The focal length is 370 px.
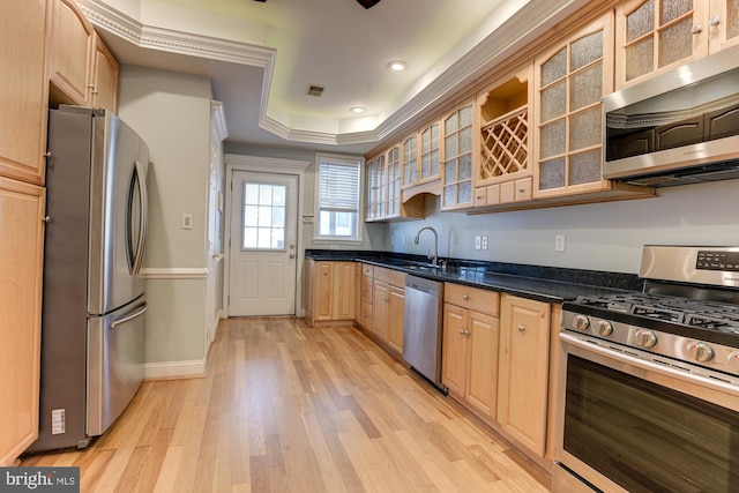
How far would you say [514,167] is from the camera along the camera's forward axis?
8.21ft

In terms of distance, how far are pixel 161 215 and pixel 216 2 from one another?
1.58 m

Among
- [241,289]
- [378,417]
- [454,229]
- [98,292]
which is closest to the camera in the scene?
[98,292]

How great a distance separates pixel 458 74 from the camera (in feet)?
9.33

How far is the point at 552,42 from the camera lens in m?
2.20

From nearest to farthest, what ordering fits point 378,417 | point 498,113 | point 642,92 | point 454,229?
point 642,92, point 378,417, point 498,113, point 454,229

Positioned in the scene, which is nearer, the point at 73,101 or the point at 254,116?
the point at 73,101

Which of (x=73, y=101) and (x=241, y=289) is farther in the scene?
(x=241, y=289)

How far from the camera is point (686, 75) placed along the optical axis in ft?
4.84

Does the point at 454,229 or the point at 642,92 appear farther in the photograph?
the point at 454,229

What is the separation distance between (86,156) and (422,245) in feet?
10.8

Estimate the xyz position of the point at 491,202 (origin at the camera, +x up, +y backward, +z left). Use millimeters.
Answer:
(315, -2662, -874)

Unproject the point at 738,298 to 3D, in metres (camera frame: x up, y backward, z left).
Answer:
(-0.22, -1.54, -1.53)

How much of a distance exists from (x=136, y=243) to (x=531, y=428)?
2.53 metres

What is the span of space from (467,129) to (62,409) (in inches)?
124

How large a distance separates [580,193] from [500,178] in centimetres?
65

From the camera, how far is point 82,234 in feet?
6.33

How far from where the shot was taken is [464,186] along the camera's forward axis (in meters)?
3.00

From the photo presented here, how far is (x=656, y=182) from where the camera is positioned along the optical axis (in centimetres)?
182

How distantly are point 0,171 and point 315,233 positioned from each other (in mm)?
3903

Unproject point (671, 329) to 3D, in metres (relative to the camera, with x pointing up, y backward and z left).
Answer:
(-0.28, -1.25, -1.01)

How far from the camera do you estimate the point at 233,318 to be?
501 centimetres

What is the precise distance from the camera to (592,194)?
200 centimetres
